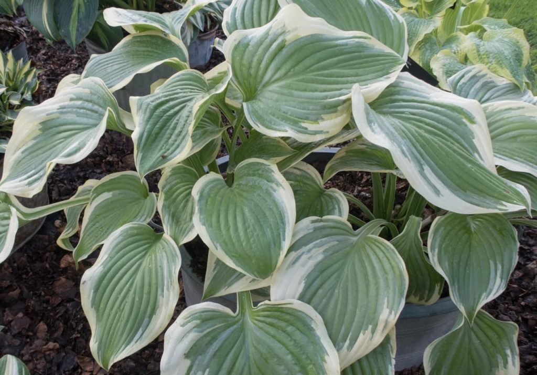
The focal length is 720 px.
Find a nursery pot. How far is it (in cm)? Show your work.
Location: (405, 328)
Edges: (182, 246), (446, 332)
Apparent span = √((446 - 182)² + (332 - 246)²) = 278 px
Physical span ≈ 28.4 cm
Distance from the camera = focal length · physical span / apparent span = 720 · 28.4 / 278 = 73.6 cm
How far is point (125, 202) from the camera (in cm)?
70.5
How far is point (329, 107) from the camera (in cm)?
59.9
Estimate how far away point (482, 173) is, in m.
0.574
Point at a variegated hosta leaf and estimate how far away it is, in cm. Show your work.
Location: (306, 73)
Edges: (233, 76), (401, 67)
Apparent span = √((401 - 233)² + (76 - 67)²) = 168 px
Physical span ≈ 14.4 cm
Distance from the camera = focal length · physical span / apparent span = 720 · 14.4 / 168 = 61.7 cm
